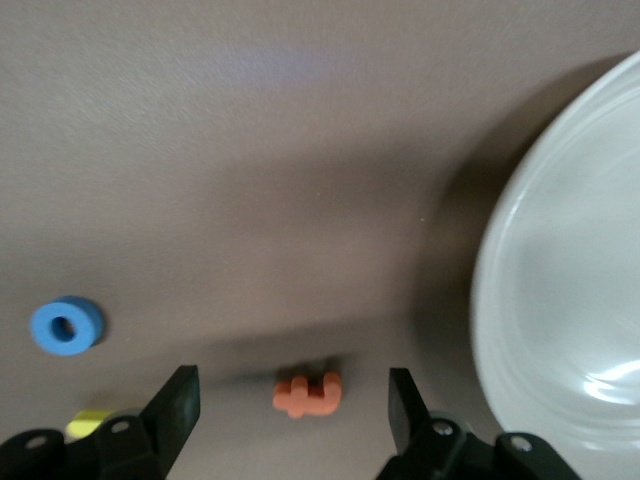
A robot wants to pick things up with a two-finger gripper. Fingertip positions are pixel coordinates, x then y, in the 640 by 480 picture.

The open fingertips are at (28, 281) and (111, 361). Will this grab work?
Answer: Yes

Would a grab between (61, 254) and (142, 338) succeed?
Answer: No

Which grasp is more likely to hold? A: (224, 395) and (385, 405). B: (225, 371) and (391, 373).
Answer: A

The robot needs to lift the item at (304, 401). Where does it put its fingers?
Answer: [[259, 398], [355, 392]]

